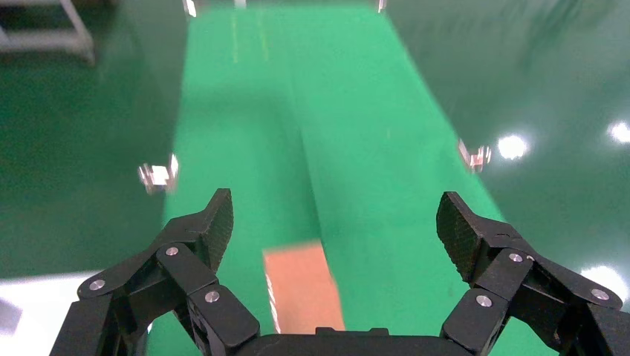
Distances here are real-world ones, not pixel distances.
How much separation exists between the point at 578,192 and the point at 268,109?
664 mm

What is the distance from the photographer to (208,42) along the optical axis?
934 mm

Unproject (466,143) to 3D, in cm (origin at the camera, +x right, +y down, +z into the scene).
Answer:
(32.5, -8.3, 70.4)

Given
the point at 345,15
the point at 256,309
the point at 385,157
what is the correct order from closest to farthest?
1. the point at 256,309
2. the point at 385,157
3. the point at 345,15

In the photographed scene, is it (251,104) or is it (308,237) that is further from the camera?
(251,104)

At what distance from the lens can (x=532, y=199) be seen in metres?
0.614

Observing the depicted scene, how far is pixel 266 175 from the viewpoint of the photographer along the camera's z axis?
0.648 m

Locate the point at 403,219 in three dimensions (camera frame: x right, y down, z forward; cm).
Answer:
(15.4, 6.7, 58.0)

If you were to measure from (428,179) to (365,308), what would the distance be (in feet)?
0.941

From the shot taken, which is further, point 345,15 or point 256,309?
point 345,15

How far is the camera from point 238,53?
0.901 metres

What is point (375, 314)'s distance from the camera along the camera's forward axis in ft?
1.587

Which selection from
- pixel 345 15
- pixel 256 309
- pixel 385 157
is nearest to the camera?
pixel 256 309

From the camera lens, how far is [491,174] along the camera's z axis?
65.3 cm

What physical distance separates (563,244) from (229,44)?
0.925 meters

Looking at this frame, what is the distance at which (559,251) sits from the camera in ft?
1.812

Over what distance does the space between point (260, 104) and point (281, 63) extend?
0.169 m

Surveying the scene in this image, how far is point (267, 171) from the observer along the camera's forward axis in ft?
2.144

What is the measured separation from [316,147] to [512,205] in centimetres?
39.8

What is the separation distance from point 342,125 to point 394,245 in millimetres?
303

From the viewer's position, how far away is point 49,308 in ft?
1.728

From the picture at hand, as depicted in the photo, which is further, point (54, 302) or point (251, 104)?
point (251, 104)

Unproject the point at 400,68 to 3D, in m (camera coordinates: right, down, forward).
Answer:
(0.217, -0.297, 0.848)
